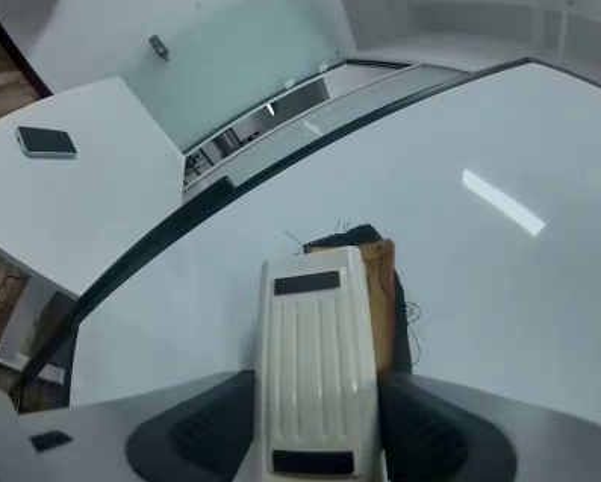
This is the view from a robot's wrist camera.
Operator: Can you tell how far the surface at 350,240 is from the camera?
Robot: 12.1 cm
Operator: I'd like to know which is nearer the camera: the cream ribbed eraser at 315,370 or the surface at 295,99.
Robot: The cream ribbed eraser at 315,370
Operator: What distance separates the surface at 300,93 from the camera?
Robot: 180.6 cm
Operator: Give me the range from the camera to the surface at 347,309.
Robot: 9.5 cm
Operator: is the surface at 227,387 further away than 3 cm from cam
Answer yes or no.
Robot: Yes
